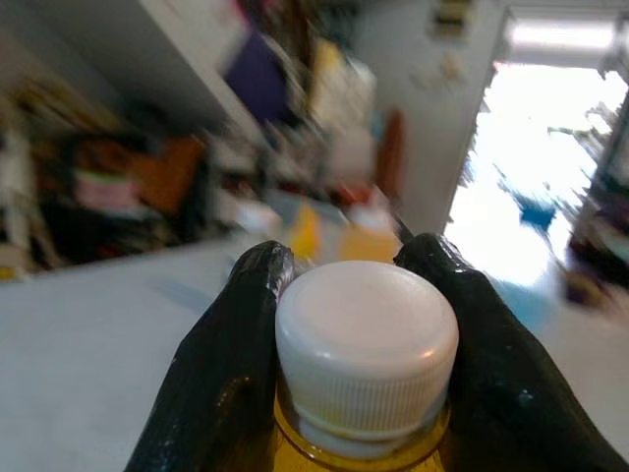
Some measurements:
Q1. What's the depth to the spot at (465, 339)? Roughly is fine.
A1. 6 cm.

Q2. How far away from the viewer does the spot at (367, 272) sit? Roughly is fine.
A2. 7 cm.

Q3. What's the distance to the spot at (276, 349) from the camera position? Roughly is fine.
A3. 6 cm.

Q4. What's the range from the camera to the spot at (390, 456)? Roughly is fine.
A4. 6 cm.

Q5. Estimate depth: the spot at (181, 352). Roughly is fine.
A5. 6 cm.

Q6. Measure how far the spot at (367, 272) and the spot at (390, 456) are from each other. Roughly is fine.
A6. 3 cm.

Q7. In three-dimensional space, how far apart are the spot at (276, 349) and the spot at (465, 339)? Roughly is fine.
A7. 3 cm.

